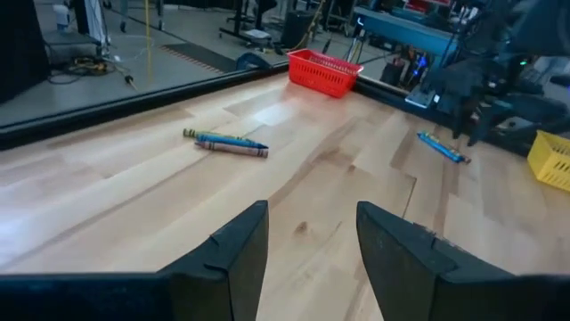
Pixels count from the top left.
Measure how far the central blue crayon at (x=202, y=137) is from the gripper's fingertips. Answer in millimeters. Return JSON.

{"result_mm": 287}

